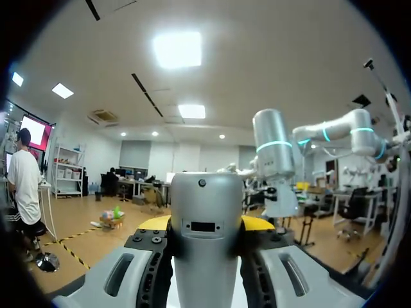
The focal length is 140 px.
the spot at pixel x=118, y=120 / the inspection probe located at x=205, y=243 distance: 4.5 meters.
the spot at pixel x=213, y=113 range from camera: 3.2 meters.
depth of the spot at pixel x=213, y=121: 3.7 meters.
